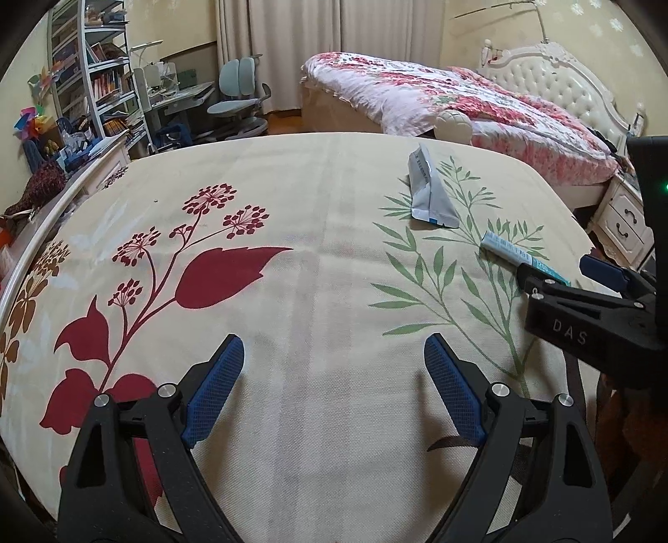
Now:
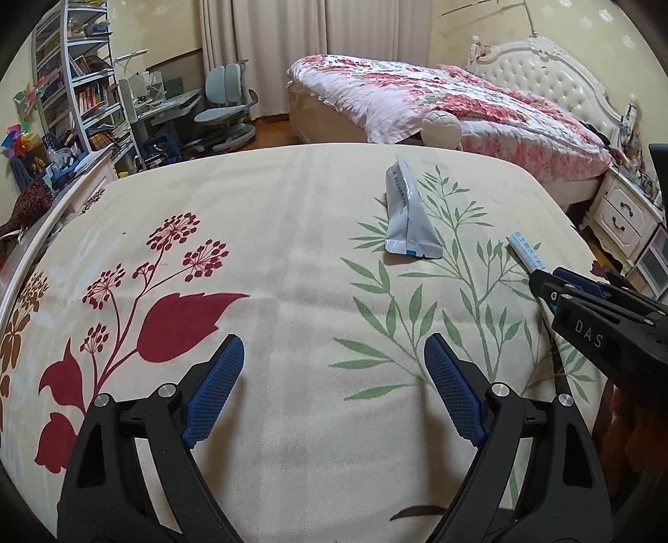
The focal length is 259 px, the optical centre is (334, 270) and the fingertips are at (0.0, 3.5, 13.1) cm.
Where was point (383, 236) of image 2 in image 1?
[408, 207]
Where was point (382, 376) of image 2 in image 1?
[414, 316]
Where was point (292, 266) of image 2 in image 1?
[329, 227]
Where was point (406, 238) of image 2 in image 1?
[428, 208]
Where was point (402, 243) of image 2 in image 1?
[425, 212]
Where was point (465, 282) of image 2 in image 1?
[479, 247]
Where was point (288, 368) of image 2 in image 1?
[331, 306]
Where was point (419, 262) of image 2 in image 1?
[439, 230]
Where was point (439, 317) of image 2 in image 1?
[459, 272]
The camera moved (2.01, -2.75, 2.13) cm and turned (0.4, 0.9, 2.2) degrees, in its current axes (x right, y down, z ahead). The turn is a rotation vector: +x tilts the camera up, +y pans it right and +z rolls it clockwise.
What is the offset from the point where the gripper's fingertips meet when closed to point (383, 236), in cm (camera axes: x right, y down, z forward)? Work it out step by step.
In image 1: (408, 207)
Lens distortion: too large to triangulate
Depth: about 18.7 cm
Right of the camera = (x - centre x) * depth / focal length = (383 - 334) * 18.7 / 259 = 3.5 cm
Down from the camera = (y - centre y) * depth / focal length = (236 - 270) * 18.7 / 259 = -2.5 cm
Offset = (right, down, depth) - fingertips = (3.5, -2.5, 18.7) - (0.0, 3.5, 13.1) = (3.5, -6.0, 5.6) cm
Between the fingers? no
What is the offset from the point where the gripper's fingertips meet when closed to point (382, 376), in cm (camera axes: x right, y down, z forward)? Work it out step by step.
In image 1: (414, 316)
Lens distortion: too large to triangulate
Depth: about 11.9 cm
Right of the camera: about 2.4 cm
Down from the camera: about 5.3 cm
Offset = (right, down, depth) - fingertips = (2.4, 5.3, 11.9) - (0.0, 3.5, 13.1) = (2.4, 1.8, -1.2) cm
Between the fingers? maybe
